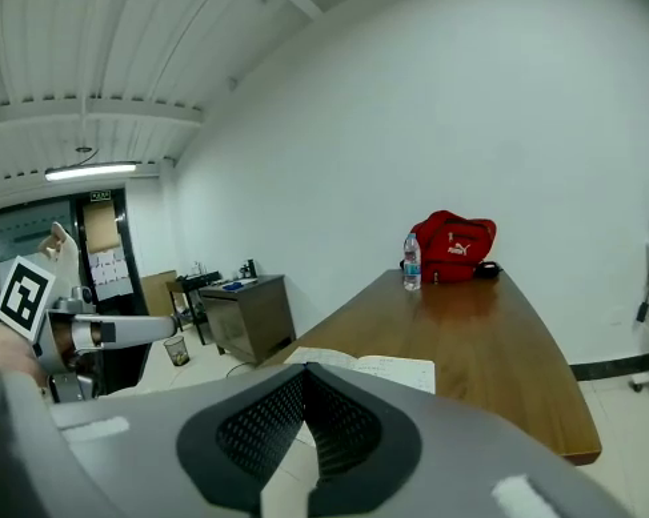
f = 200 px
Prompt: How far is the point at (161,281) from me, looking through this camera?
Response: 2.78 meters.

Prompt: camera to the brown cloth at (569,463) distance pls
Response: Brown cloth not visible.

